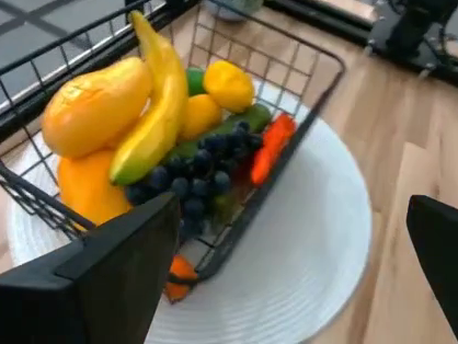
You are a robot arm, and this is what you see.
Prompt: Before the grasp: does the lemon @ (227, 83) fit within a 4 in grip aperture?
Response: Yes.

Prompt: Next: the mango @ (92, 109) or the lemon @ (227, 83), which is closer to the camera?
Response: The mango.

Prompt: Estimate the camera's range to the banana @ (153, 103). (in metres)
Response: 0.344 m.

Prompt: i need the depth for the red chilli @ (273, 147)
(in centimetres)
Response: 36.4 cm.

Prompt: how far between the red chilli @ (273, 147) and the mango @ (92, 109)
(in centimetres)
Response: 16.9 cm.

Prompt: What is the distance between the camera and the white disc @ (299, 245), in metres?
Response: 0.357 m.

